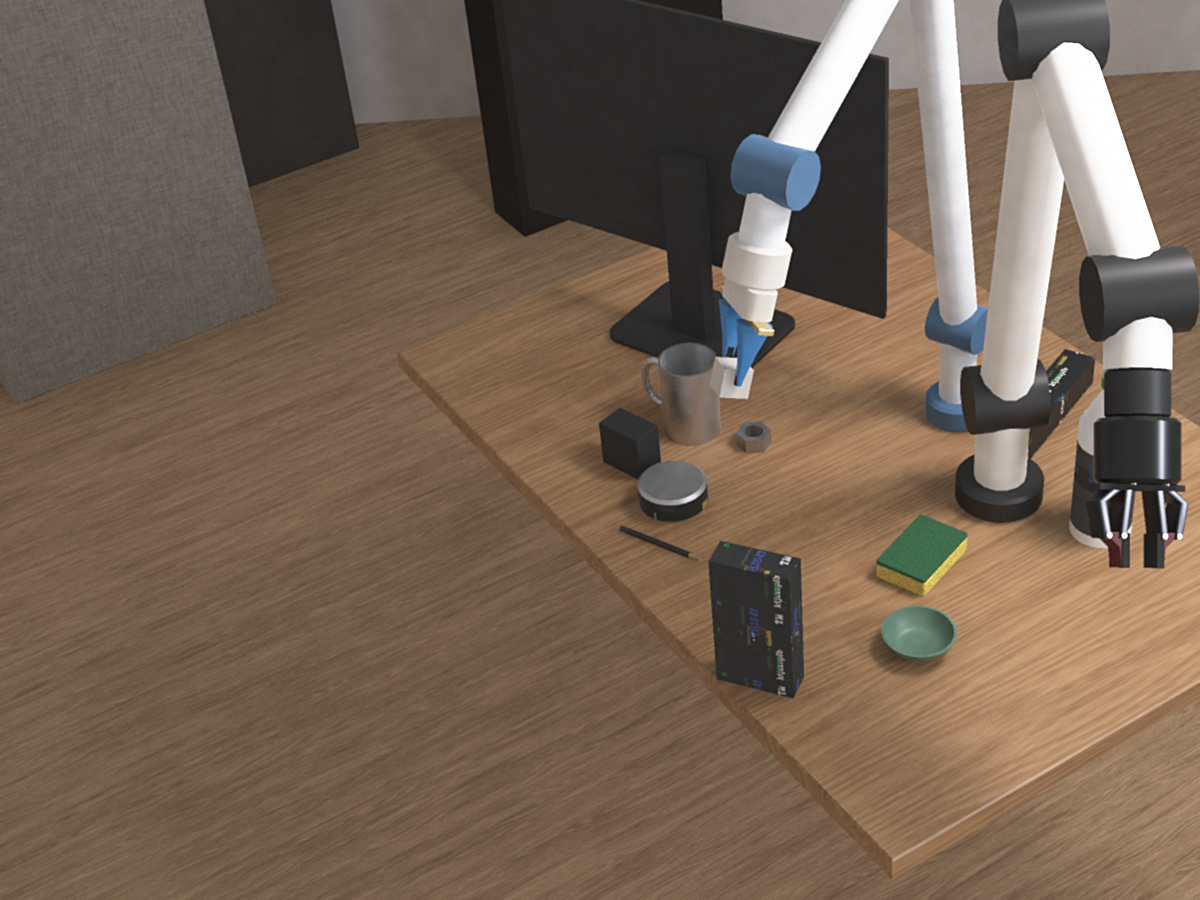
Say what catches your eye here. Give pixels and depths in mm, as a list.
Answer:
- sponge [921,555]: 2051 mm
- can [672,491]: 2168 mm

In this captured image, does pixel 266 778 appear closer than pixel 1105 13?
No

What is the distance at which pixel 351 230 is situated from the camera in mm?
4556

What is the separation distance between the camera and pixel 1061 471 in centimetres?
218.6

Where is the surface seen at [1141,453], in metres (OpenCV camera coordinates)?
(0.480, 0.003, 1.591)

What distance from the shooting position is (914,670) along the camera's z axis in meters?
1.95

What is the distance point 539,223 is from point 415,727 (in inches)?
65.53

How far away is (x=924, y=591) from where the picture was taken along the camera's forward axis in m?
2.03

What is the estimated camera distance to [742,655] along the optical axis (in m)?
1.92

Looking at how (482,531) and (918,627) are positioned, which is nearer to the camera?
(918,627)

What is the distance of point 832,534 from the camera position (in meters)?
2.13

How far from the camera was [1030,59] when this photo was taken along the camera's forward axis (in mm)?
1669

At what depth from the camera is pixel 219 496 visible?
12.286ft

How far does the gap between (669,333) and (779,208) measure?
769 millimetres

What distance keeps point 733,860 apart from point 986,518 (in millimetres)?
985

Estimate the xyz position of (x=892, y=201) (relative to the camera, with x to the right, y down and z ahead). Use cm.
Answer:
(72.1, -61.3, 442.9)

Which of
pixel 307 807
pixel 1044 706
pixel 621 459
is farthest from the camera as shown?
pixel 307 807

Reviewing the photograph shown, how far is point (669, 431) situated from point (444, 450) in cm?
156.1
